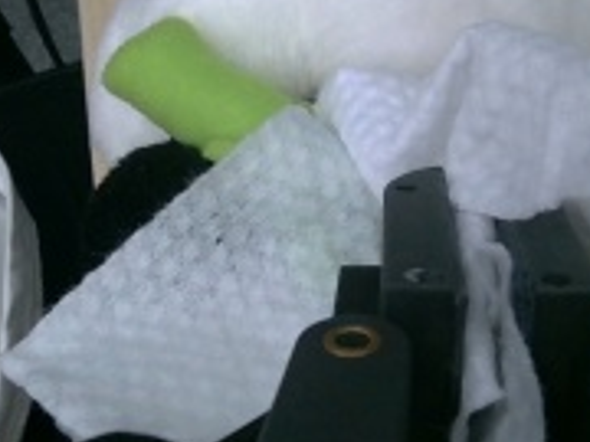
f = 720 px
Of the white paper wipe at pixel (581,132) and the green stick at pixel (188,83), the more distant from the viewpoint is the green stick.
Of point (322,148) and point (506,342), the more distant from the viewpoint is point (322,148).
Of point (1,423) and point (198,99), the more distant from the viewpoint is point (1,423).
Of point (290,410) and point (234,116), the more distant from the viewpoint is point (234,116).
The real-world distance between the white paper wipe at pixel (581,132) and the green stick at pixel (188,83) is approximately 0.065 meters.
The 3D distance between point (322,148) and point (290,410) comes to 0.053 meters.
